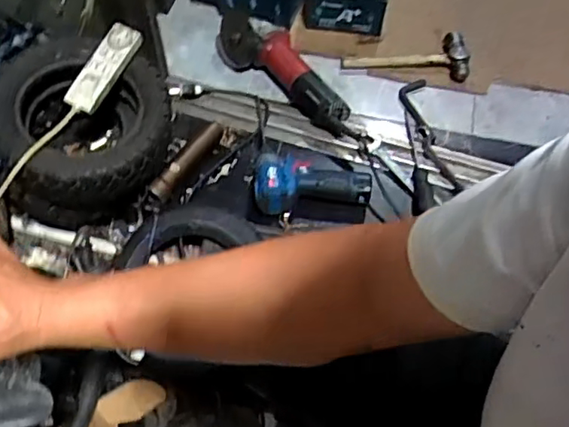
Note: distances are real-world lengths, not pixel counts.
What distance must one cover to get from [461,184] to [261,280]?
0.683m

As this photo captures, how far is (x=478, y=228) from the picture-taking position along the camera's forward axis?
0.370 metres

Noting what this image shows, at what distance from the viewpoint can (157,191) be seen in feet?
3.123

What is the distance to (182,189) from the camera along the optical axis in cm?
101.1

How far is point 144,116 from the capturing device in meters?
0.854

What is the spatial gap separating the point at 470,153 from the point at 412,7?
315 millimetres

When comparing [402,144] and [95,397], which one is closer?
[95,397]

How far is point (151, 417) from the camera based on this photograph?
0.848 meters

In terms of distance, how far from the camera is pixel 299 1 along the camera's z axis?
1.156 meters

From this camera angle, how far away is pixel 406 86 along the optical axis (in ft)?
3.698

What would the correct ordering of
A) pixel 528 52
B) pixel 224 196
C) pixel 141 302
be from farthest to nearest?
pixel 528 52
pixel 224 196
pixel 141 302

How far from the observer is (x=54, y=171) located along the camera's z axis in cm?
80.8

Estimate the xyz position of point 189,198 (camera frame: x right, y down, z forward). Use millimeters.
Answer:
(-155, -24, 980)

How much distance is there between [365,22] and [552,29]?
35.2cm

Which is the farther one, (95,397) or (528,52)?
(528,52)

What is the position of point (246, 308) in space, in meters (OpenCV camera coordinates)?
(-0.028, 0.069, 0.435)

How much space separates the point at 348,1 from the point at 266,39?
193 millimetres

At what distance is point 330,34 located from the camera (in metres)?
1.181

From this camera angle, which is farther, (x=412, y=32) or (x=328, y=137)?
(x=412, y=32)

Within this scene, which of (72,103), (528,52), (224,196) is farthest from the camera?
(528,52)

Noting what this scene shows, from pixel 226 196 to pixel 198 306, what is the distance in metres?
0.568

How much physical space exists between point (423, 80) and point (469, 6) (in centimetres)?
16.6

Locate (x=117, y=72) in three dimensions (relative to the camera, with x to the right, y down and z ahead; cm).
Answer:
(-24.5, -20.7, 88.2)
